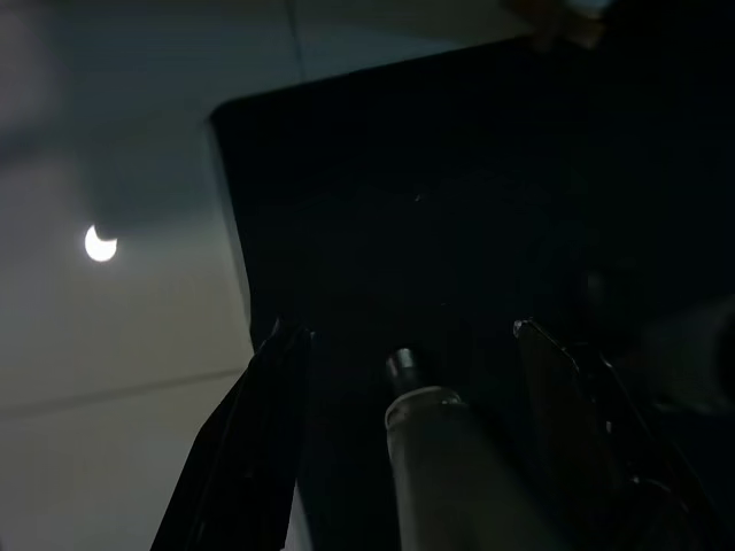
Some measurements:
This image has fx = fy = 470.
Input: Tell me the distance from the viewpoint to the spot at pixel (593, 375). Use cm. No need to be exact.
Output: 8 centimetres
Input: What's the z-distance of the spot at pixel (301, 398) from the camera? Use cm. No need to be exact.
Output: 9 centimetres
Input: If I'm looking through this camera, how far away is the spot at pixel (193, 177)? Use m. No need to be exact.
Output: 0.63 metres
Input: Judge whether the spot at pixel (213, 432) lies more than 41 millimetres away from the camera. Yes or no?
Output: yes
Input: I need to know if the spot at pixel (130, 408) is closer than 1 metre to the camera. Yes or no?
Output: yes
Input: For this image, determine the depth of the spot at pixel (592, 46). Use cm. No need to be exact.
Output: 63 centimetres
